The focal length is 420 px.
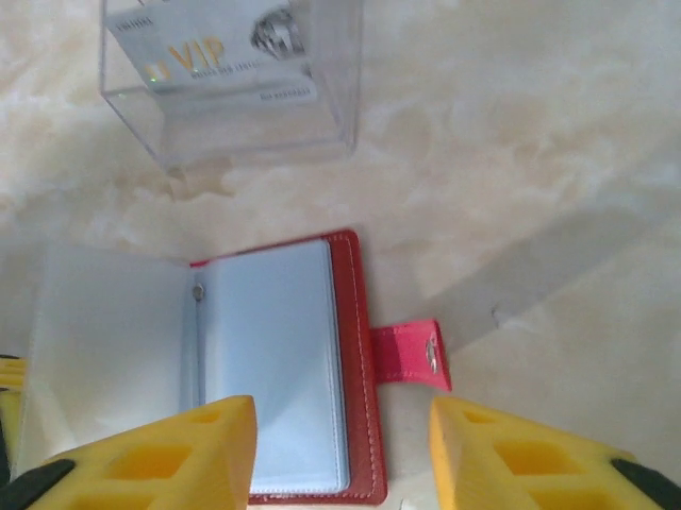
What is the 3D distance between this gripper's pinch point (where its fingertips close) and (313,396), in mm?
68

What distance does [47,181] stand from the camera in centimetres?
25.0

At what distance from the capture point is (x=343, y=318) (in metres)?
0.165

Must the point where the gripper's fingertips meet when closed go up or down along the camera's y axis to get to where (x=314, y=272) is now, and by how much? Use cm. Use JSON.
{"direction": "up", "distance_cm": 3.0}

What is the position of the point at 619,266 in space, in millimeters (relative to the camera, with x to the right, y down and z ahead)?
(98, 2, 145)

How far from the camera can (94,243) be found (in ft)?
0.743

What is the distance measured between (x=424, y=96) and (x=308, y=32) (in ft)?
0.183

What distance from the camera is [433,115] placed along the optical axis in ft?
0.591

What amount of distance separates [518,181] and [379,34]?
0.323 ft

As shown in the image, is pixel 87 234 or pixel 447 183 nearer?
pixel 447 183

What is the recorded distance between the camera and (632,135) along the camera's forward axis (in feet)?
0.503

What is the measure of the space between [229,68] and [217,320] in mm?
113

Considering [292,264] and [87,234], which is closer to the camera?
[292,264]

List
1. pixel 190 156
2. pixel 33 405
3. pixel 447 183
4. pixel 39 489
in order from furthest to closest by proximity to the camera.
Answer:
pixel 190 156 > pixel 447 183 > pixel 33 405 > pixel 39 489

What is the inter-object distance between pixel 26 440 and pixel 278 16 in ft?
0.571

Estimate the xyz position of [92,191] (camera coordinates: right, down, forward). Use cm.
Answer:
(-14.1, -3.9, 23.6)

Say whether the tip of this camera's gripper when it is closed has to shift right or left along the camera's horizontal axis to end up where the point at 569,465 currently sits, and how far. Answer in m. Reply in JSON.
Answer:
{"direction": "right", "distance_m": 0.035}

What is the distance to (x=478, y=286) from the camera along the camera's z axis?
0.522ft

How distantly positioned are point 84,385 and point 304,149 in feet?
0.429

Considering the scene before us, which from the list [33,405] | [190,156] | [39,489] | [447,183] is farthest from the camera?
[190,156]

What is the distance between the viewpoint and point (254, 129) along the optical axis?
0.207 metres

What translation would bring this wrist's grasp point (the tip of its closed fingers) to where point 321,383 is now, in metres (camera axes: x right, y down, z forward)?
(-0.008, 0.012, 0.065)

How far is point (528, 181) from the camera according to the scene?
0.162 m

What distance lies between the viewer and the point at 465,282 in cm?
16.1

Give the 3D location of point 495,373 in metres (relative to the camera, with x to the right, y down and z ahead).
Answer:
(0.056, 0.041, 0.151)

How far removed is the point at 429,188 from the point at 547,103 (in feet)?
0.187

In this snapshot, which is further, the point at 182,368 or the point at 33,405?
the point at 182,368
